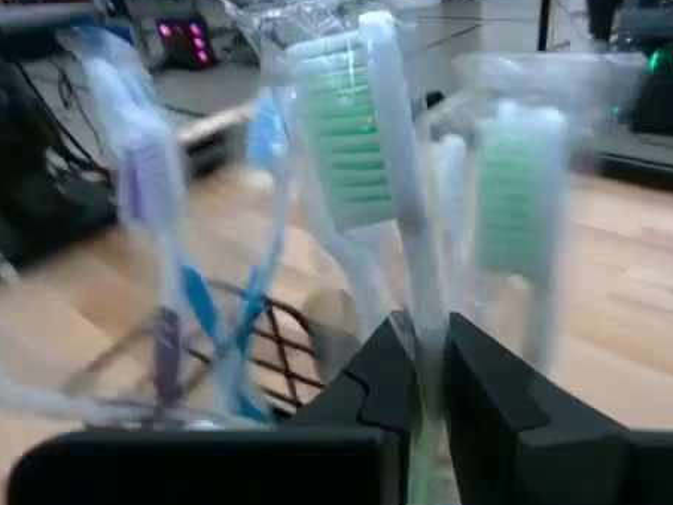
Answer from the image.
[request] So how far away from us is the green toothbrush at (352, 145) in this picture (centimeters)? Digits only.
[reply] 9.0
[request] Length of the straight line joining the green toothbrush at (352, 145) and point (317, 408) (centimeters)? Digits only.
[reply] 4.8
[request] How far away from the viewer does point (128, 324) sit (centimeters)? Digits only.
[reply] 37.0
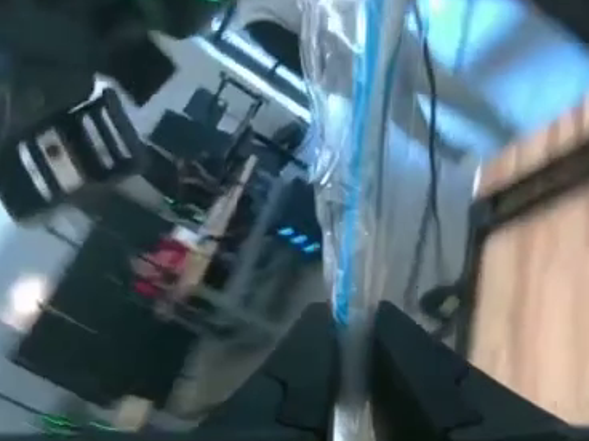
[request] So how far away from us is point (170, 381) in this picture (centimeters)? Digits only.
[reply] 376.7
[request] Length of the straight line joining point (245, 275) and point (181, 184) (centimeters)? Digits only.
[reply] 89.5
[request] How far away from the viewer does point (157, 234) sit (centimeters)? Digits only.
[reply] 397.5
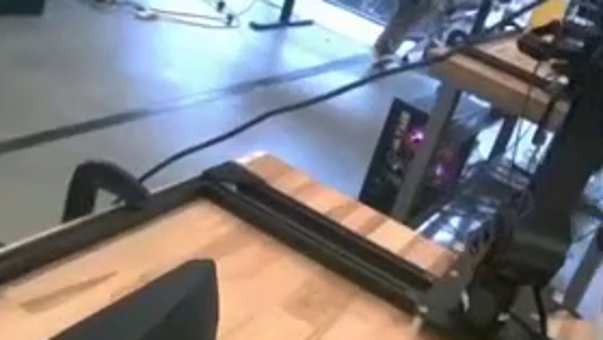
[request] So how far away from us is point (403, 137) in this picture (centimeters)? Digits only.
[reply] 277.7
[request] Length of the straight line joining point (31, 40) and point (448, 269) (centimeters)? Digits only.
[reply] 326.3
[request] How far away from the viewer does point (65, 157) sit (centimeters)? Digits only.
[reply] 269.8
